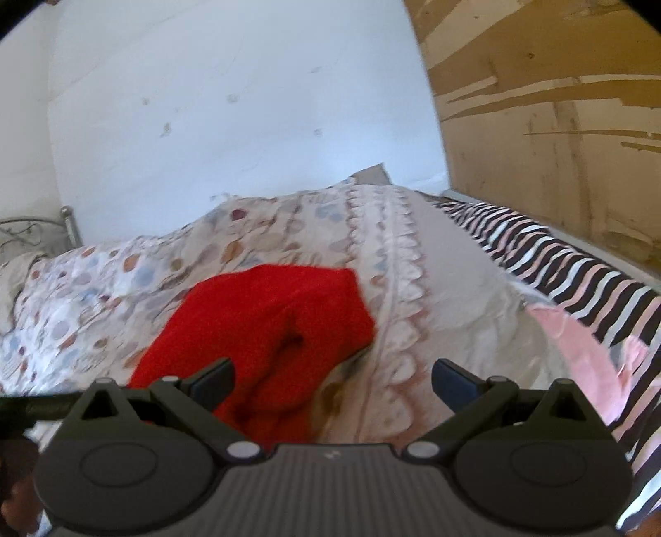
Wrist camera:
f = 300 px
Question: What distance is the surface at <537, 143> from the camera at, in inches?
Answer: Roughly 25.2 inches.

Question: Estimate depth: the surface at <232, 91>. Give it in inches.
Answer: Roughly 49.7 inches.

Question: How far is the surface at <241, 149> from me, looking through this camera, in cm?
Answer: Roughly 138.5 centimeters.

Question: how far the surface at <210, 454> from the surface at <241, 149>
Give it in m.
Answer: Roughly 1.582 meters.

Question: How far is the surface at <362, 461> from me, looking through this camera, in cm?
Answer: Roughly 5.2 centimeters.

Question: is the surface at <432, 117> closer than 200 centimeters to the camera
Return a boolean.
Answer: True

